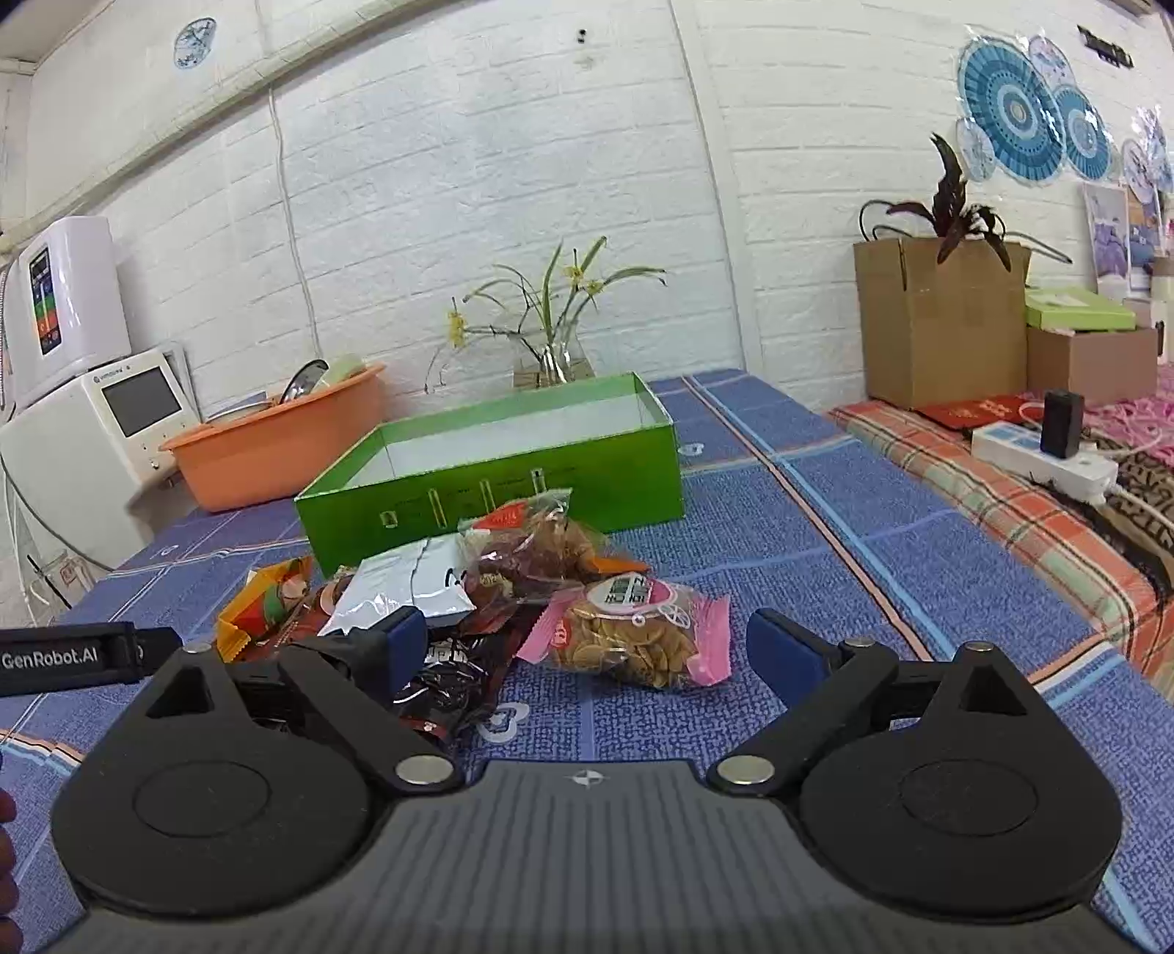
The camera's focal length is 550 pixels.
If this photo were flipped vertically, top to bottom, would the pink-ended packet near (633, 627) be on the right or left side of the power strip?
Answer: left
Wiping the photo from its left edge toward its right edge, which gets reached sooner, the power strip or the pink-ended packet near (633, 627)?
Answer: the pink-ended packet
